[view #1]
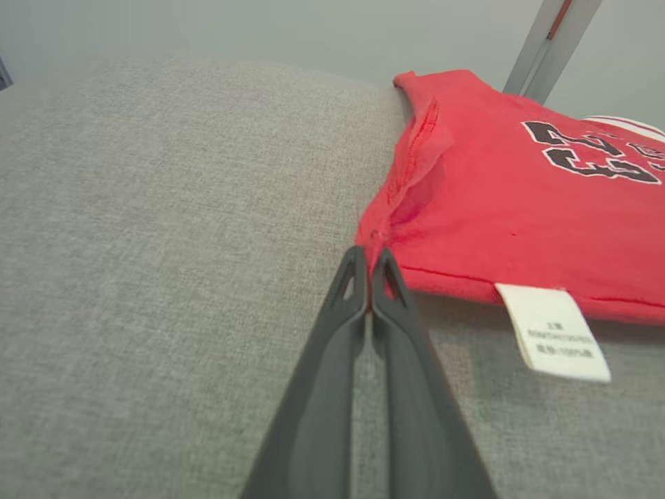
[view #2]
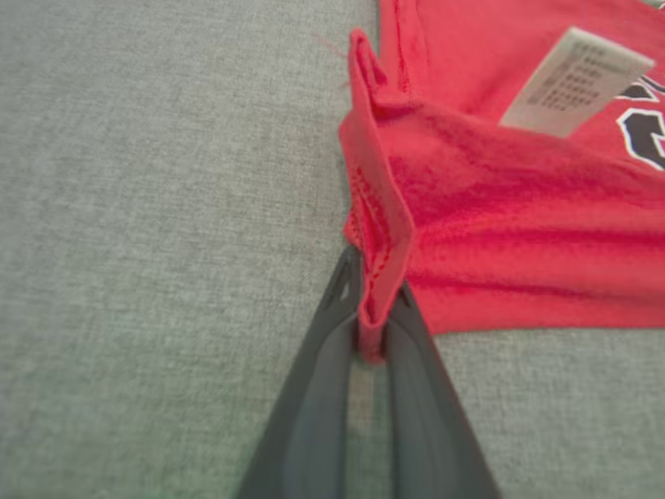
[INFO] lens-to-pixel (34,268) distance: 9.5 centimetres
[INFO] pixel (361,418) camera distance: 8.5 centimetres
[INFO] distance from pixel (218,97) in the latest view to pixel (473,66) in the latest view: 11.0 centimetres
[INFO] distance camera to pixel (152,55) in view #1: 29.3 centimetres
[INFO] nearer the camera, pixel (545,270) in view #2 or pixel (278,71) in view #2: pixel (545,270) in view #2
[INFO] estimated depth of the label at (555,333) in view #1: 9.6 centimetres
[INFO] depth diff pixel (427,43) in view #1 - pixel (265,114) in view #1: 30.1 centimetres
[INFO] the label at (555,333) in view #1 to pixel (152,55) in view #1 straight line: 35.3 centimetres
